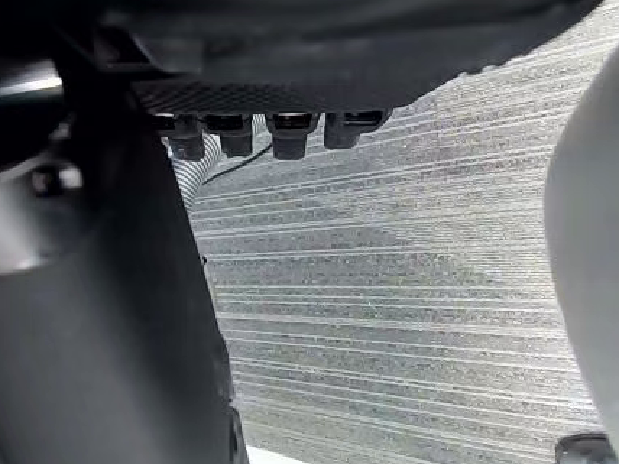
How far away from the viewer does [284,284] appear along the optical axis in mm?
816

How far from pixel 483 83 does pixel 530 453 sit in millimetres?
515

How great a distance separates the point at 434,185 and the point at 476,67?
0.640m

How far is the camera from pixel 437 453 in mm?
685

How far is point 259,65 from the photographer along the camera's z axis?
6.1 cm

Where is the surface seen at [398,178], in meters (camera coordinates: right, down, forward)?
(0.137, -0.085, 0.713)

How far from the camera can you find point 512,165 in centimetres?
63.6

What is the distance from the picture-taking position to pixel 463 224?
668 millimetres

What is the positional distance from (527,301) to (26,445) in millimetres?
668

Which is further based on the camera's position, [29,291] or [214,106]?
[214,106]

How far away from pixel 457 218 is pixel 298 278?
29.0 cm

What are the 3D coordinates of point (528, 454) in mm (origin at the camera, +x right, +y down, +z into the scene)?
(294, 302, 627)

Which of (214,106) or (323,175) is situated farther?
(323,175)

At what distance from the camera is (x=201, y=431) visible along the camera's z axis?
2.50 inches

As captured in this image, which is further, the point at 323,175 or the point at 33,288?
the point at 323,175

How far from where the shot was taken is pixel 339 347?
2.504 ft

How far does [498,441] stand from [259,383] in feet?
1.344

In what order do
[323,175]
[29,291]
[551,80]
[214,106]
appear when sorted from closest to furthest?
1. [29,291]
2. [214,106]
3. [551,80]
4. [323,175]

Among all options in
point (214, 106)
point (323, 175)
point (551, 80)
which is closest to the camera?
point (214, 106)

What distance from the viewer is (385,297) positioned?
0.725 meters

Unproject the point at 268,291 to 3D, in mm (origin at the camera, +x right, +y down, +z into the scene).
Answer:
(-82, 113, 832)

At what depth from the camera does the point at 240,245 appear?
0.863 m

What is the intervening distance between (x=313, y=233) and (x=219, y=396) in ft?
2.356
